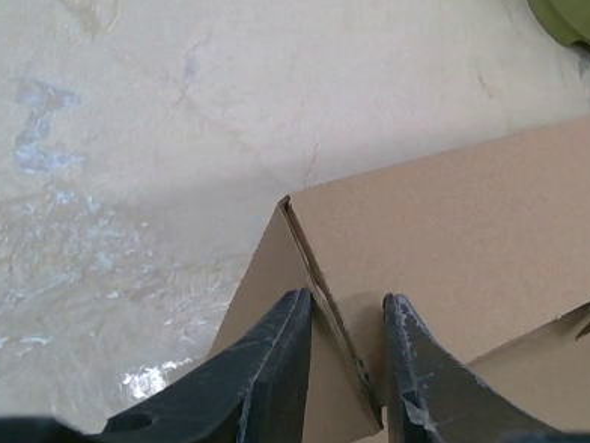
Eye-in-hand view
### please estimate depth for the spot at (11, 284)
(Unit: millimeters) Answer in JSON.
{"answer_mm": 303}

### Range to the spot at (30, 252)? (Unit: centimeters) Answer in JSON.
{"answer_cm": 31}

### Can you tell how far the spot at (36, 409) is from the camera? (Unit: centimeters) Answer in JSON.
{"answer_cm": 29}

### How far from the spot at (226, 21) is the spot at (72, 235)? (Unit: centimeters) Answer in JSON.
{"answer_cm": 17}

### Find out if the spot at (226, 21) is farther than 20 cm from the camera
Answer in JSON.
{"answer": true}

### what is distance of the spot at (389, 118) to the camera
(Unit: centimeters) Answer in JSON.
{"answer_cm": 40}

